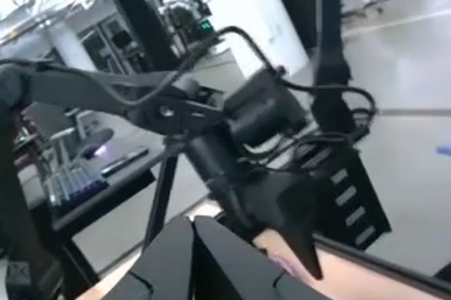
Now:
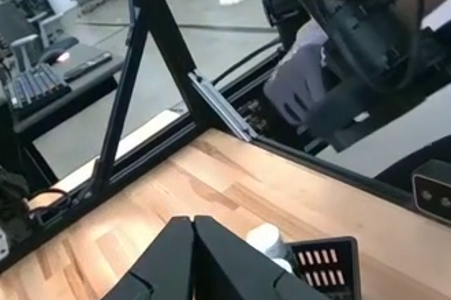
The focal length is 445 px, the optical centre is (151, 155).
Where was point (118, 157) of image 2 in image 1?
hidden
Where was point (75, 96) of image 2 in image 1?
[113, 191]
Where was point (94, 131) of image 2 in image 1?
[132, 220]
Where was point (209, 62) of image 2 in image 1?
hidden
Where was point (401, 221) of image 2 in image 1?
out of view
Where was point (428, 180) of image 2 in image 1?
out of view
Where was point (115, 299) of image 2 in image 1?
on the gripper
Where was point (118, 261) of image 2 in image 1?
out of view
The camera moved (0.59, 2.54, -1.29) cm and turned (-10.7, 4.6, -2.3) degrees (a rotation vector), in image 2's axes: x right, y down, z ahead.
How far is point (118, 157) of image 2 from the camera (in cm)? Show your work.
In image 1: hidden, so can't triangulate
Estimated depth ≈ 79.2 cm
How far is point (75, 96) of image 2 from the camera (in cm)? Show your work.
In image 1: (113, 191)
Lens distortion: small
Corrected for the turn = (113, 191) rotated by (10.7, -4.6, 2.3) degrees = (77, 105)
Disparity in y = 105 - 96 = 9 px, too small to triangulate
Estimated depth ≈ 114.7 cm
